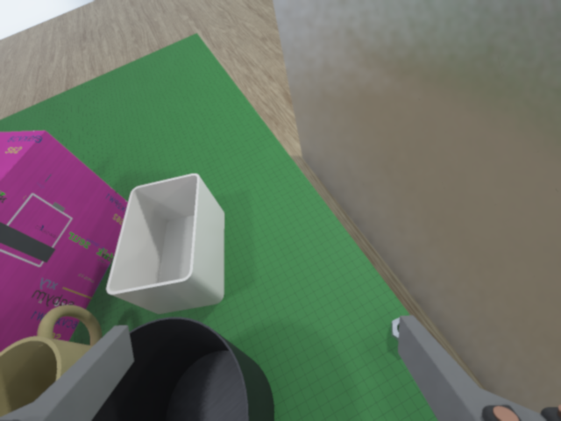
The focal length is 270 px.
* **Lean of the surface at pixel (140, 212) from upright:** 0°
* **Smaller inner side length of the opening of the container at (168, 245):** 0.077 m
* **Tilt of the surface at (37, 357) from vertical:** 0°
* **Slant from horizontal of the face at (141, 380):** 85°
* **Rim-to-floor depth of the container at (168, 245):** 0.071 m
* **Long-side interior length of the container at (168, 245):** 0.120 m
